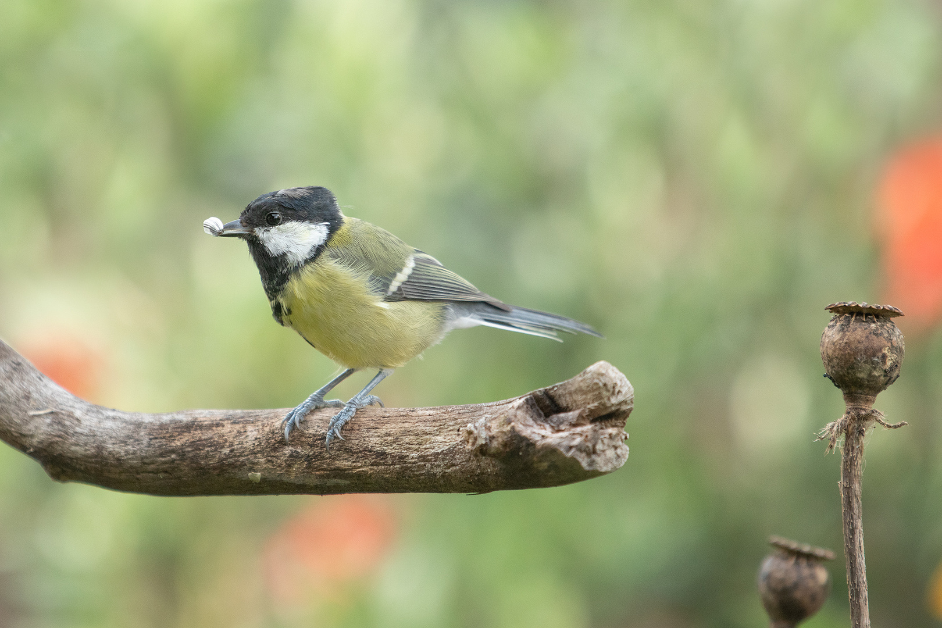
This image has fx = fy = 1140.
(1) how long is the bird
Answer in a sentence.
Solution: Judging from the image, the bird is about 0.133 m long.
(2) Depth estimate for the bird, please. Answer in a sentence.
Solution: Measured from the camera, the bird is 0.369 m away.
